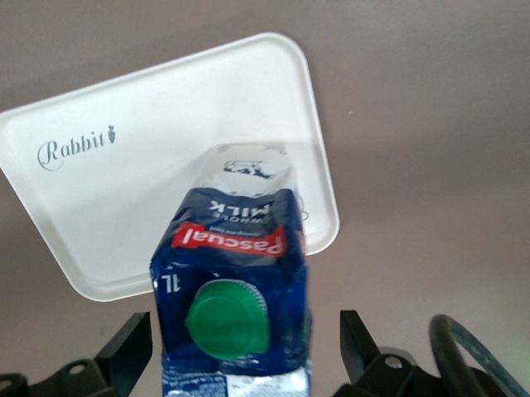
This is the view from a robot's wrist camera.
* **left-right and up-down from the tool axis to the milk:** Left: 0 centimetres / up: 3 centimetres.
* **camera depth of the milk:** 14 centimetres.
